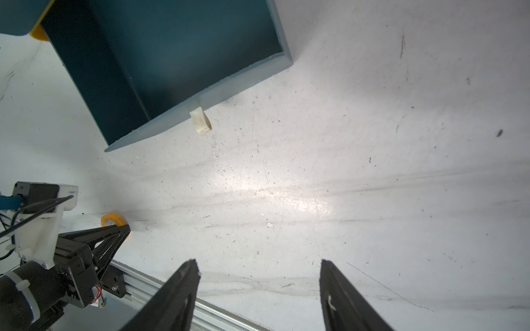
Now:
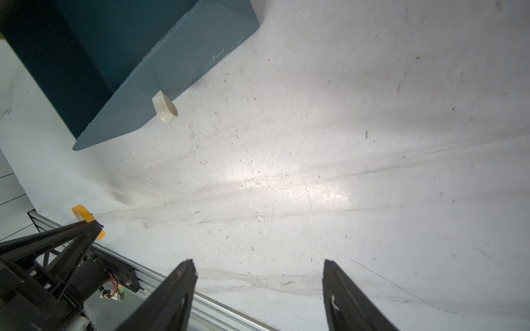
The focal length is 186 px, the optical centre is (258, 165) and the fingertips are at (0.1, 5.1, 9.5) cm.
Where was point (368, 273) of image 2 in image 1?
[361, 275]
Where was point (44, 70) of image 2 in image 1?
[82, 75]
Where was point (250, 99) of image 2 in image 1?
[275, 120]
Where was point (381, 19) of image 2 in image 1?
[388, 75]
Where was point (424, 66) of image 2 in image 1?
[417, 113]
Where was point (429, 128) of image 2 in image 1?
[417, 160]
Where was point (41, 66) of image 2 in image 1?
[80, 71]
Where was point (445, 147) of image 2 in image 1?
[428, 175]
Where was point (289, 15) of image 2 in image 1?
[318, 60]
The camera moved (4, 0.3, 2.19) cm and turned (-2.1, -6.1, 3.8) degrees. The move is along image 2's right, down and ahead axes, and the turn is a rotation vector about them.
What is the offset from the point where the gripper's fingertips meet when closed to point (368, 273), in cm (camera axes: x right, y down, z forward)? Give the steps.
Same point in image 1: (361, 275)
Lens distortion: small
Corrected for the turn = (361, 275) rotated by (2.1, 6.1, -3.8) degrees = (393, 265)
Disparity in x = 393 - 368 = 25 px
Pixels from centre = 393 - 258 = 135 px
Depth = (focal length · move right - pixels from centre · move ahead) / disparity = (186 · 4 - 135 · 2.19) / 25 = (744 - 295.65) / 25 = 448.35 / 25 = 17.9 cm
Right of the camera ≈ 10.7 cm
Down from the camera ≈ 9.7 cm
Offset = (right, down, depth) - fingertips = (10.7, 9.7, 17.9) - (0.1, 5.1, 9.5) = (10.6, 4.6, 8.4) cm
Between the fingers? no
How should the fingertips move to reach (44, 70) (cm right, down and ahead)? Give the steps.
Same point in image 1: (82, 75)
Lens distortion: small
Corrected for the turn = (82, 75) rotated by (2.1, 6.1, -3.8) degrees = (109, 85)
Disparity in x = 109 - 44 = 65 px
Pixels from centre = 109 - 258 = -149 px
Depth = (focal length · move right - pixels from centre · move ahead) / disparity = (186 · 4 - (-149) · 2.19) / 65 = (744 - (-326.31)) / 65 = 1070.31 / 65 = 16.5 cm
Right of the camera ≈ -19.0 cm
Down from the camera ≈ -7.9 cm
Offset = (right, down, depth) - fingertips = (-19.0, -7.9, 16.5) - (0.1, 5.1, 9.5) = (-19.1, -13.0, 7.0) cm
Between the fingers? no
